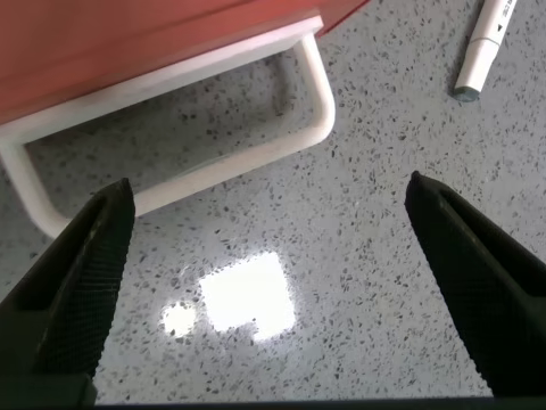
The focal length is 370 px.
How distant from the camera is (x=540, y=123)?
10.97 inches

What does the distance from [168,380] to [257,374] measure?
0.182 feet

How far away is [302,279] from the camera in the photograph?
235 mm

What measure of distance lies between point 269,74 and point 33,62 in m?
0.130

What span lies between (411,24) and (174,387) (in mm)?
270

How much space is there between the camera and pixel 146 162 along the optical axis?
20.0 centimetres

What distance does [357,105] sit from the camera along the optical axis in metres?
0.235

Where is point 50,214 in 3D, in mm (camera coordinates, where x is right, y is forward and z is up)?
(-96, 150, -4)

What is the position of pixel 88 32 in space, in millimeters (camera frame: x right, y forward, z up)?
(-63, 119, 59)

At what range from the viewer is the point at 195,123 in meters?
0.206

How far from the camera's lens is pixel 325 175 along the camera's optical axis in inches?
9.17

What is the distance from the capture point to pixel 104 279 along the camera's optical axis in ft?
0.302

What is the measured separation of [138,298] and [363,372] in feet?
0.525

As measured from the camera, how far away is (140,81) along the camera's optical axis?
5.55 inches

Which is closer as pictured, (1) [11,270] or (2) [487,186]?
(1) [11,270]

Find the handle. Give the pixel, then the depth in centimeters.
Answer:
[193,181], 16.6 centimeters

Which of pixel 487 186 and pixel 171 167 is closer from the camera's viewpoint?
pixel 171 167

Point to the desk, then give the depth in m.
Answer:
(362, 284), 0.249 m

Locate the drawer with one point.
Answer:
(55,57)

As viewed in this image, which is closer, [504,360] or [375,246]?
[504,360]
